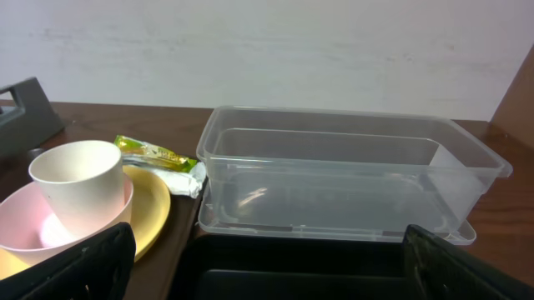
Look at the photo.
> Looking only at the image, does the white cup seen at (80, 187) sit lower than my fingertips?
no
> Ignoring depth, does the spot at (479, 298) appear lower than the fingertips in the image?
yes
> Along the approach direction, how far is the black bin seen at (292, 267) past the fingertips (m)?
around 0.129 m
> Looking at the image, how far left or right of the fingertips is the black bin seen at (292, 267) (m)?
0.028 m to the right
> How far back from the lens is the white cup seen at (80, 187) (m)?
around 0.235 m
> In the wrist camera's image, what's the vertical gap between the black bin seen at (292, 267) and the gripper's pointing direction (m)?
0.153 m down
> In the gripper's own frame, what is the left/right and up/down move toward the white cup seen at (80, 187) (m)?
0.162 m to the left / 0.058 m down
